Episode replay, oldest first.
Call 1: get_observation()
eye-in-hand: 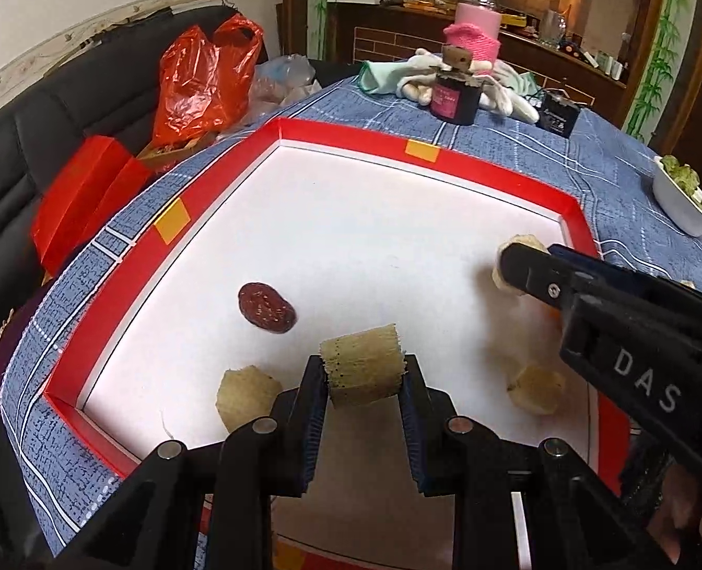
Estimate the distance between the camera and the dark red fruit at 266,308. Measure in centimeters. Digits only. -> 14.1
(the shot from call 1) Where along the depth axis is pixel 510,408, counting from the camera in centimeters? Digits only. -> 13.1
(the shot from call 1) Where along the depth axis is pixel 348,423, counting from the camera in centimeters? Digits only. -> 12.7
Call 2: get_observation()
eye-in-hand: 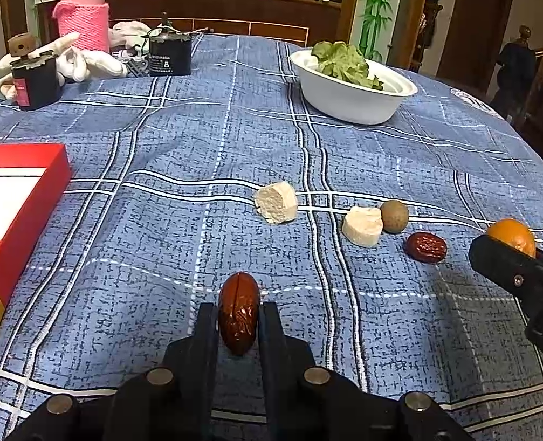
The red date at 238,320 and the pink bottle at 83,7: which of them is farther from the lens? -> pink bottle
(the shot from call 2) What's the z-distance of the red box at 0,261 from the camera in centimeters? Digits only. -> 12.2
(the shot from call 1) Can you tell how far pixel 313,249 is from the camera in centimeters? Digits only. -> 18.5
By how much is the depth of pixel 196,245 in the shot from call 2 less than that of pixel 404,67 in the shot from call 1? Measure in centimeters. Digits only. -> 12.4
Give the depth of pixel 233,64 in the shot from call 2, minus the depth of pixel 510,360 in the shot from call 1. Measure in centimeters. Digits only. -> 28.6
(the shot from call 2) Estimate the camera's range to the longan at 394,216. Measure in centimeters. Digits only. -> 21.4
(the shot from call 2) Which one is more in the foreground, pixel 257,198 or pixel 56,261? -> pixel 56,261
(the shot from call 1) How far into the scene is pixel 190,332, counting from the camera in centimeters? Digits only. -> 14.8
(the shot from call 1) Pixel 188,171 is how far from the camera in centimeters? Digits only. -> 21.8
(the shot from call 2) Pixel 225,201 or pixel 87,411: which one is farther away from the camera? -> pixel 225,201
